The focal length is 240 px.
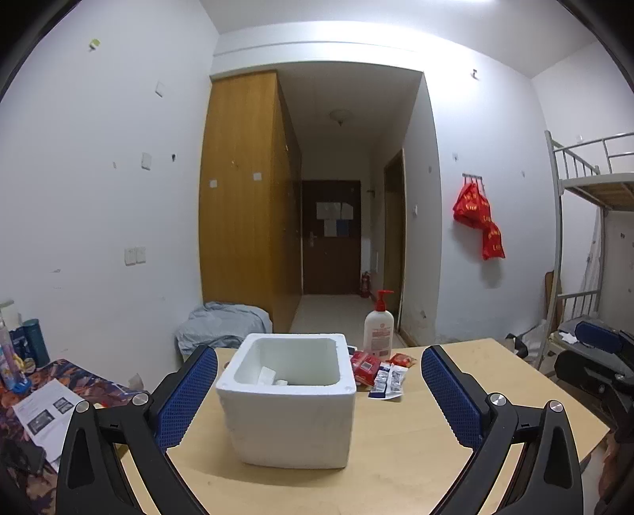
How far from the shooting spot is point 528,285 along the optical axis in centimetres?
165.8

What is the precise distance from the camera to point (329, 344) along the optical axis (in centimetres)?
41.6

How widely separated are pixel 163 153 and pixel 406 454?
1.753 meters

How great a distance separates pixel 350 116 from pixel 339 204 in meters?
1.791

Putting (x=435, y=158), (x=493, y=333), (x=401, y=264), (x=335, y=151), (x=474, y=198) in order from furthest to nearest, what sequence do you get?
(x=335, y=151)
(x=401, y=264)
(x=493, y=333)
(x=435, y=158)
(x=474, y=198)

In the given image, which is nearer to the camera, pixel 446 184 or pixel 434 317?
pixel 446 184

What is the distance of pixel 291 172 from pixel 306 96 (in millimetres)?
976

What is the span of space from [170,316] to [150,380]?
1.466 ft

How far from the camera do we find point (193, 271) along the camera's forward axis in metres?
1.678

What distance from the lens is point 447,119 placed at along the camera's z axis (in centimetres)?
146.1

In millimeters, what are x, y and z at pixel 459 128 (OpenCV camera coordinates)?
(1140, -1201, 1468)

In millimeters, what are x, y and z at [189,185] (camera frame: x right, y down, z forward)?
(-952, -666, 1536)

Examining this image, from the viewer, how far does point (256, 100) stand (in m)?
1.565

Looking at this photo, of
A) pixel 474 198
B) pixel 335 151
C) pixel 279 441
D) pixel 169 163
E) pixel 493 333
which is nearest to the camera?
pixel 279 441

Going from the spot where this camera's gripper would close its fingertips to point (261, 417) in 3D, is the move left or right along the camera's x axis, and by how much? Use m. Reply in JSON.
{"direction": "left", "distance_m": 0.071}

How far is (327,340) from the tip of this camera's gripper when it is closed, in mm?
297

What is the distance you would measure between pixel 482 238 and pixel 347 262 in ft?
9.268

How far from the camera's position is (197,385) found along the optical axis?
8.6 centimetres

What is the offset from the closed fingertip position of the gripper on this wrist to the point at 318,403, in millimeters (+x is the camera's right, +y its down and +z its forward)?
(1, 115, 130)

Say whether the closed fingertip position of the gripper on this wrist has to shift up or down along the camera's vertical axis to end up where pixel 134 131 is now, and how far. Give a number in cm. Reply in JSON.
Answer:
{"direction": "up", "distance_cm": 79.9}

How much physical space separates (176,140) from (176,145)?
0.041 metres

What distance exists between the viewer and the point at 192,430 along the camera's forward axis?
0.346 meters

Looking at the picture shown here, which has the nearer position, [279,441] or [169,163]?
[279,441]

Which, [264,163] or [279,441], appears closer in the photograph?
[279,441]

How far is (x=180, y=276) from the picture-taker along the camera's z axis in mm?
1503

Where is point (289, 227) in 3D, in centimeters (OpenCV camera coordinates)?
(-33.6, -56.3, 278.5)

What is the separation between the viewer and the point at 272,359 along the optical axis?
1.378 ft
